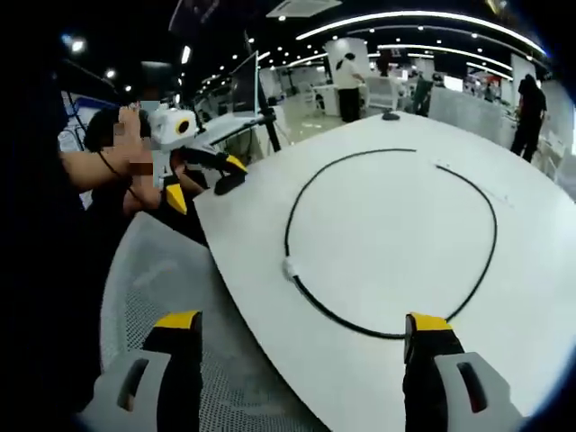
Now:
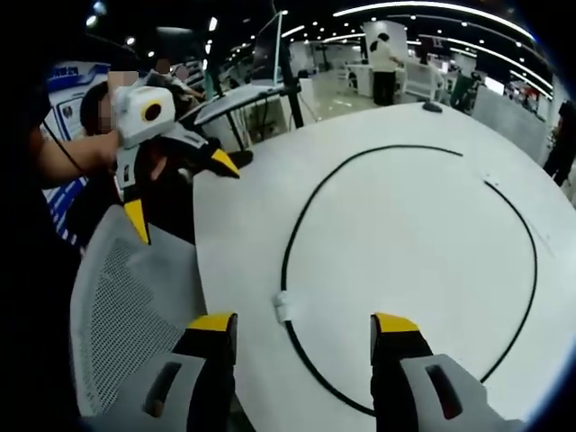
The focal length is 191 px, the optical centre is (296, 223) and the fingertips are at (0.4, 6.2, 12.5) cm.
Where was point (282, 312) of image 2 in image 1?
[290, 270]
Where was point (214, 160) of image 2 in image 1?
[229, 162]
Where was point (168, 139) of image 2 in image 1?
[190, 149]
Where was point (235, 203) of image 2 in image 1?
[236, 211]
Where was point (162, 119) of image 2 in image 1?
[189, 133]
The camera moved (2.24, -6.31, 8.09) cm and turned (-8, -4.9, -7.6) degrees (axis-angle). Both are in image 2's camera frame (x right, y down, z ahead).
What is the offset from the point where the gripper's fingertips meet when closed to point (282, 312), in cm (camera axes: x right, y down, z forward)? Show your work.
Same point in image 1: (290, 270)
Lens distortion: small
Corrected for the turn = (290, 270) rotated by (8, 4.9, 7.6) degrees = (302, 242)
Parallax in y = 242 - 312 = -70 px
Pixels from centre = 242 - 223 = 19 px
Depth = (focal length * move down - pixels from centre * move ahead) / parallax = (191 * (-6.31) - 19 * 8.09) / (-70) = (-1205.21 - 153.71) / (-70) = -1358.92 / (-70) = 19.4 cm
Right of the camera ~ -1.6 cm
Down from the camera ~ 9.7 cm
From the fingertips = (right, down, depth) - fingertips = (-1.6, 9.7, 19.4) - (0.4, 6.2, 12.5) = (-2.0, 3.5, 6.9) cm
Between the fingers? no
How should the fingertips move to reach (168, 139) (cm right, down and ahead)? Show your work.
Same point in image 1: (190, 149)
Lens distortion: too large to triangulate
Estimated depth ~ 18.4 cm
Right of the camera ~ -16.3 cm
Down from the camera ~ -10.8 cm
From the fingertips = (right, down, depth) - fingertips = (-16.3, -10.8, 18.4) - (0.4, 6.2, 12.5) = (-16.7, -17.0, 5.9) cm
Between the fingers? no
